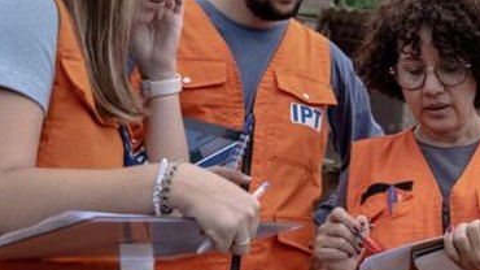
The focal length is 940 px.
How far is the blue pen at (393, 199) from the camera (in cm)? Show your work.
Opposite edges: (392, 185), (391, 213)
Physical size across the line of sight ≈ 6.3 cm
Size in the image = √((392 − 391)² + (213 − 185)²) = 28 px
Depth = focal length × physical size ÷ size in the image = 940 × 6.3 ÷ 28 = 211.5 cm
